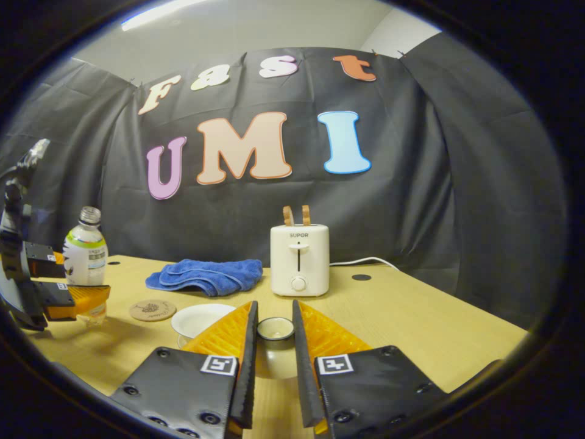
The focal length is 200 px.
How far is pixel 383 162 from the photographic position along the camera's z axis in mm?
686

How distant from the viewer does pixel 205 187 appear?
2.610 ft

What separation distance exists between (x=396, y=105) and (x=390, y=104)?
28 millimetres

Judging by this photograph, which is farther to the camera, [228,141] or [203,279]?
[228,141]

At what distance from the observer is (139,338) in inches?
6.85

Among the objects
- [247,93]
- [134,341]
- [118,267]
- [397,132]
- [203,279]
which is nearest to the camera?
[134,341]

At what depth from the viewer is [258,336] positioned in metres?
0.105

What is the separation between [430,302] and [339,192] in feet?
1.772

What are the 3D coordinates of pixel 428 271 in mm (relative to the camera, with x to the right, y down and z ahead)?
(609, 251, 686)

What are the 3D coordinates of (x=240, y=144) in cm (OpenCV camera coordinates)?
(-22.0, -37.2, 76.4)

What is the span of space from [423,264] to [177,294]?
35.82 inches

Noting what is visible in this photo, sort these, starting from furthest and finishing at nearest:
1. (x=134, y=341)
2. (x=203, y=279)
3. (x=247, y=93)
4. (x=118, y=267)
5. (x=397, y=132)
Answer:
(x=247, y=93) > (x=397, y=132) > (x=118, y=267) > (x=203, y=279) > (x=134, y=341)

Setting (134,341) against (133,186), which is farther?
(133,186)

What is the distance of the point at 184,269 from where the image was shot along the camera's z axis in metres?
0.453

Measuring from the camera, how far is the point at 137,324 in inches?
8.28

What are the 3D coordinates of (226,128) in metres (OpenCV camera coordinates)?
(-0.293, -0.476, 0.763)

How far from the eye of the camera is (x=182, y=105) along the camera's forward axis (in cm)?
78.9

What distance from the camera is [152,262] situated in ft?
2.262

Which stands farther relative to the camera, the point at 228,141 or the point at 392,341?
the point at 228,141

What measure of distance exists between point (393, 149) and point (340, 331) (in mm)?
801

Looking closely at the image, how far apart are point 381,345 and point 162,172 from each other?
111.1 cm

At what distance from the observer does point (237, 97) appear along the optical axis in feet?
2.498

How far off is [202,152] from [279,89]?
50.9cm
